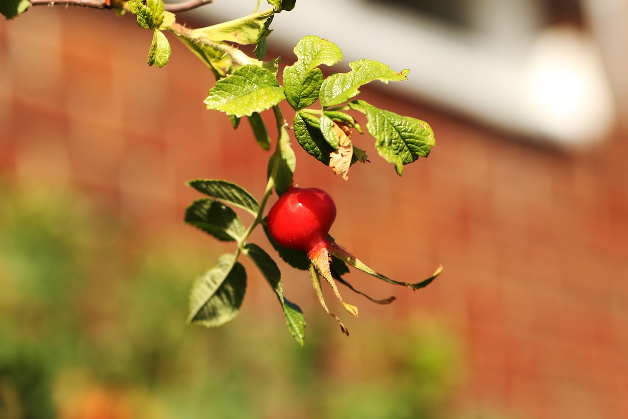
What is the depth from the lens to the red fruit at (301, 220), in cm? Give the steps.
Edges: (266, 218), (335, 218)
True size across the view ~ 2.3 cm
Size in pixels = 335 - 266 = 69 px
Focal length ~ 3250 px
Depth = focal length * true size / size in pixels = 3250 * 2.3 / 69 = 108.3 cm
